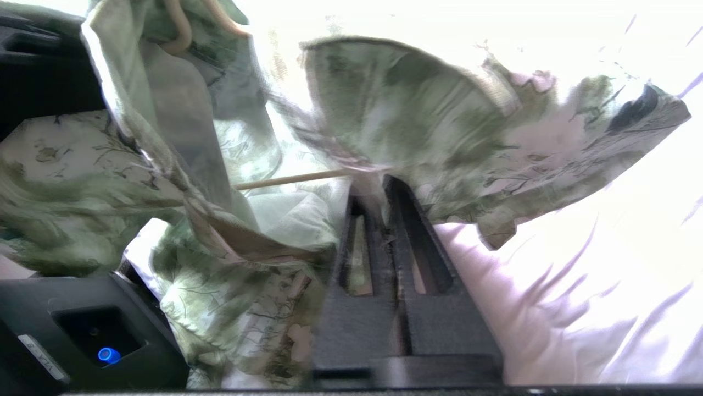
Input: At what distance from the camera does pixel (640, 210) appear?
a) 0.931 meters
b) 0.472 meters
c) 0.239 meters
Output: b)
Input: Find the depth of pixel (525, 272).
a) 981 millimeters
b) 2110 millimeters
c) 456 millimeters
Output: c)
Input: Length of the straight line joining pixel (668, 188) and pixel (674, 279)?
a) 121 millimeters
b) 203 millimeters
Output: a)
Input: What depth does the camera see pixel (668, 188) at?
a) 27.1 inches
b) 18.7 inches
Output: b)
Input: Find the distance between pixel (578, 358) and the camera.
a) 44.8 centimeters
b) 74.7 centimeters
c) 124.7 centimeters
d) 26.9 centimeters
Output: a)
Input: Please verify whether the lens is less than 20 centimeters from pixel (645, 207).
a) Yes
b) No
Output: b)
